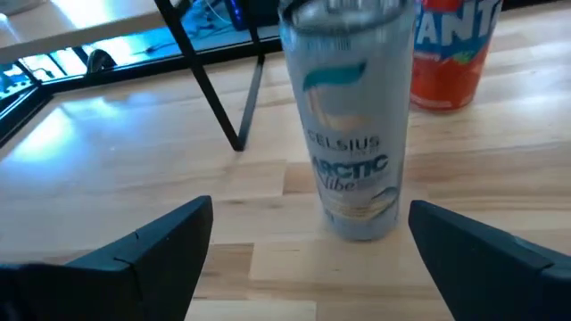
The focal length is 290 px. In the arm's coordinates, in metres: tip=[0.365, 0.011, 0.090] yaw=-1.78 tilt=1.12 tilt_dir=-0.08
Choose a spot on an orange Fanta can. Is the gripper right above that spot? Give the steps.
Orange Fanta can: pixel (451, 49)
Where the gripper would land: (348, 300)
Offset right in the image: about 0.110 m
Offset up in the image: about 0.164 m
Image right, in the arm's axes = (cos(yaw), sin(yaw)) = (cos(-1.78), sin(-1.78)) = (-0.208, -0.978)
Image up, in the arm's axes = (-sin(yaw), cos(yaw)) = (0.978, -0.208)
Move = offset right * image right + offset up * image up = 0.110 * (-0.208, -0.978) + 0.164 * (0.978, -0.208) = (0.138, -0.142) m
Goal = tip + move = (0.365, 0.011) + (0.138, -0.142) = (0.503, -0.131) m
Distance to move = sqrt(0.138^2 + (-0.142)^2) = 0.198 m
Lined up (within 0.02 m)? 0.198 >= 0.02, so no
